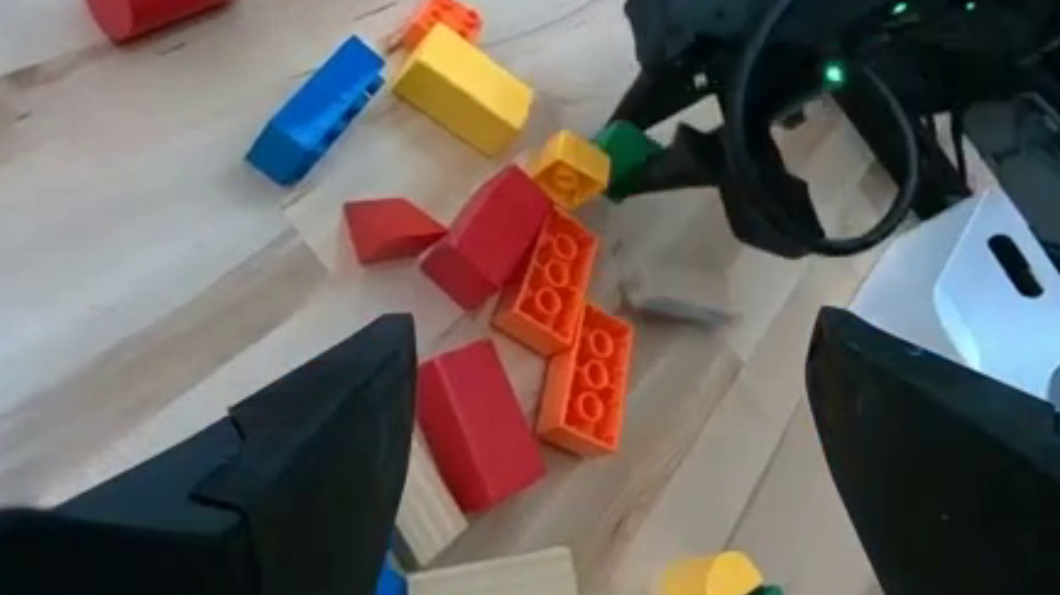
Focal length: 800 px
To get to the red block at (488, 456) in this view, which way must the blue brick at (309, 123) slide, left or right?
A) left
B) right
B)
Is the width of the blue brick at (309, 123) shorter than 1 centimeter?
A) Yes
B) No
B)
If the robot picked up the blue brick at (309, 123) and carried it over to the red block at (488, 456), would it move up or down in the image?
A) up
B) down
B)
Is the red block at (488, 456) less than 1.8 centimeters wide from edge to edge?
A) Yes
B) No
B)
